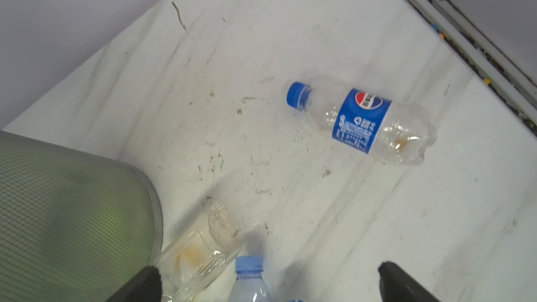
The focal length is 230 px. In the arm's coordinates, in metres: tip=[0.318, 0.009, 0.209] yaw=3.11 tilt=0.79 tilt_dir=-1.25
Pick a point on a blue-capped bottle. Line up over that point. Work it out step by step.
Blue-capped bottle: at (388, 129)
Spot straight below the gripper: (318, 232)
Offset right in the image ~ 0.080 m
Offset up in the image ~ 0.096 m
Image right, in the arm's axes = (cos(yaw), sin(yaw)) = (cos(3.11), sin(3.11)) = (-1.000, 0.032)
Image up, in the arm's axes = (-sin(yaw), cos(yaw)) = (-0.032, -1.000)
Move = offset right * image right + offset up * image up = 0.080 * (-1.000, 0.032) + 0.096 * (-0.032, -1.000) = (-0.083, -0.093) m
Target = tip + move = (0.318, 0.009) + (-0.083, -0.093) = (0.235, -0.084) m
Distance to move = sqrt((-0.083)**2 + (-0.093)**2) = 0.125 m
Lined up to begin with (within 0.02 m)? 0.125 >= 0.02, so no
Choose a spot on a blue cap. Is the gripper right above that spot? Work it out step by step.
Blue cap: at (247, 263)
Spot straight below the gripper: (318, 232)
Offset right in the image ~ -0.075 m
Offset up in the image ~ -0.030 m
Image right, in the arm's axes = (cos(yaw), sin(yaw)) = (cos(3.11), sin(3.11)) = (-1.000, 0.032)
Image up, in the arm's axes = (-sin(yaw), cos(yaw)) = (-0.032, -1.000)
Move = offset right * image right + offset up * image up = -0.075 * (-1.000, 0.032) + (-0.030) * (-0.032, -1.000) = (0.076, 0.028) m
Target = tip + move = (0.318, 0.009) + (0.076, 0.028) = (0.394, 0.037) m
Distance to move = sqrt(0.076**2 + 0.028**2) = 0.081 m
Lined up (within 0.02 m)? 0.081 >= 0.02, so no
